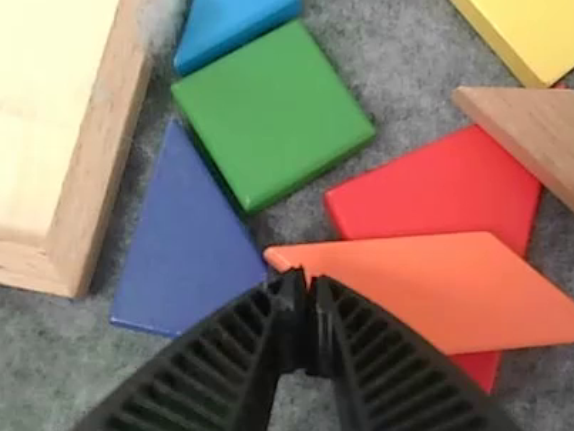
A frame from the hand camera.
I'm wondering how far point 332,350 is from point 462,54. Answer in cm. about 8.5 cm
In terms of distance from the camera, does point 2,423 exceed point 332,350? yes
What distance is there between point 261,109 and point 406,123? Answer in cm. about 3.5 cm
